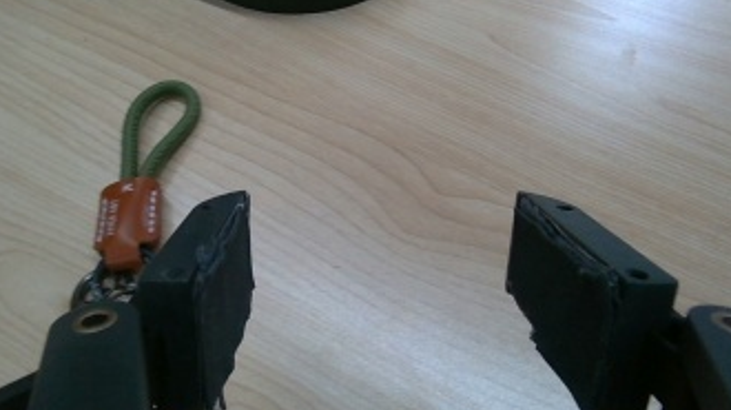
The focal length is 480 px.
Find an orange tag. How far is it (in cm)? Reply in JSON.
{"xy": [131, 198], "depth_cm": 19.9}
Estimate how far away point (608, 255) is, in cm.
7.4
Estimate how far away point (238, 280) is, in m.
0.087
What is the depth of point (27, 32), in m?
0.278
